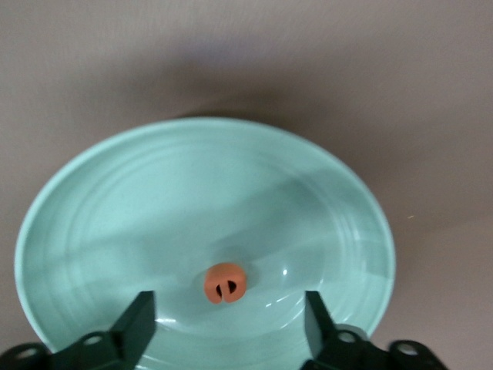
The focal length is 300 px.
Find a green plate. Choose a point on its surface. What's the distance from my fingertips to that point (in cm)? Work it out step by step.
Where the fingertips would meet: at (230, 301), depth ≈ 16.4 cm
Green plate: at (192, 176), depth ≈ 15.0 cm
Ahead = object depth − fingertip depth = 15.0 − 16.4 = -1.4 cm
Right of the fingertips ≈ -1.8 cm
Down from the fingertips ≈ -6.8 cm
Straight-line distance = √(ahead² + right² + down²) = √((-1.4)² + (-1.8)² + (-6.8)²) = 7.2 cm
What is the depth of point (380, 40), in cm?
13.9
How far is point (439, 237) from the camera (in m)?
0.188
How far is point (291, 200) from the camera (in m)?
0.161
